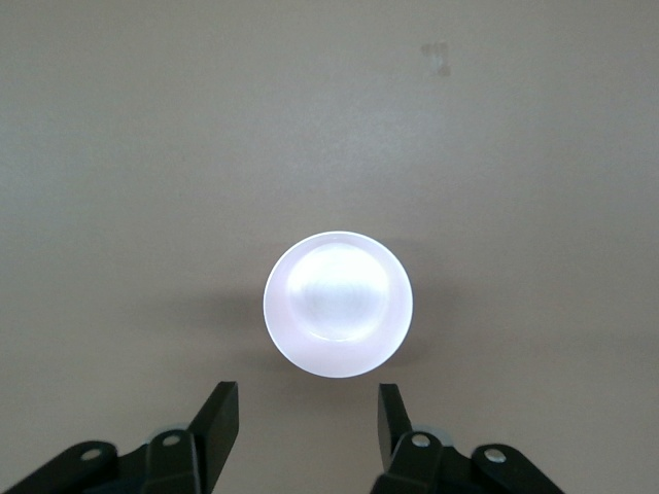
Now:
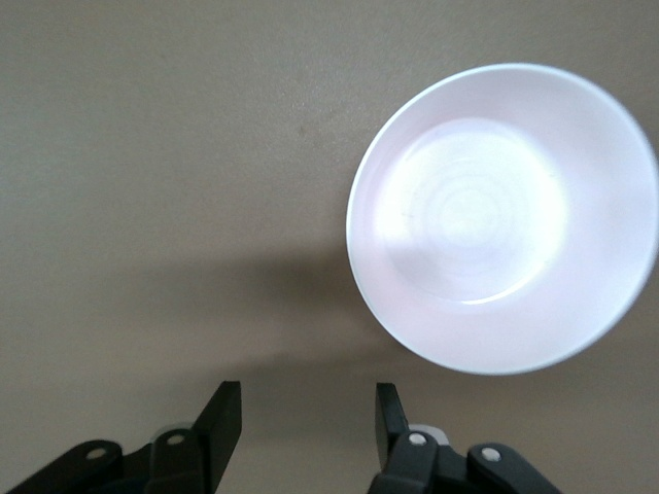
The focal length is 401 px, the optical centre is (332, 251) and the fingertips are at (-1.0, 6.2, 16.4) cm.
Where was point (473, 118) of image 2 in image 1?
[341, 244]
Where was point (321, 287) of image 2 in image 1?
[252, 314]
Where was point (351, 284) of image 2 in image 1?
[263, 319]
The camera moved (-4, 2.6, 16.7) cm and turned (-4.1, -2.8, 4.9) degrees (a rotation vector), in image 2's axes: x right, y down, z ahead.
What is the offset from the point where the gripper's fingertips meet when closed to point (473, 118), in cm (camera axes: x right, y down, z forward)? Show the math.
Same point in image 1: (341, 244)
Lens distortion: small
Corrected for the turn = (341, 244) rotated by (4.1, 2.8, -4.9) degrees = (359, 214)
Parallax in x = 359 - 473 = -114 px
Pixels from centre = 359 - 332 = 27 px
Depth = (focal length * move right - pixels from centre * move ahead) / parallax = (401 * (-4) - 27 * 16.7) / (-114) = (-1604 - 450.9) / (-114) = -2054.9 / (-114) = 18.0 cm
Right of the camera = (x - centre x) * depth / focal length = (473 - 332) * 18.0 / 401 = 6.3 cm
Down from the camera = (y - centre y) * depth / focal length = (118 - 251) * 18.0 / 401 = -6.0 cm
Offset = (right, down, depth) - fingertips = (6.3, -6.0, 18.0) - (-1.0, 6.2, 16.4) = (7.3, -12.2, 1.6) cm
Between the fingers? no
